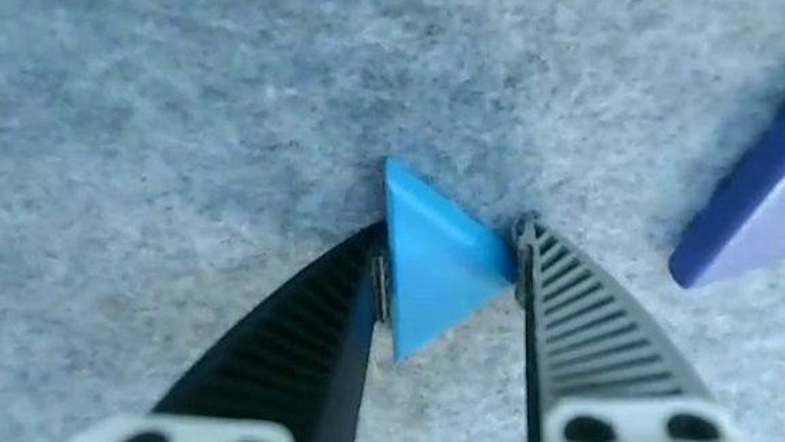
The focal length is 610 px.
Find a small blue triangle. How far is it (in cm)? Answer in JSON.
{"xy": [453, 265], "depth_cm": 10.9}
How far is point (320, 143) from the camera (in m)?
0.10
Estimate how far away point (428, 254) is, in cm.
10.7
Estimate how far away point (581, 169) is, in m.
0.10
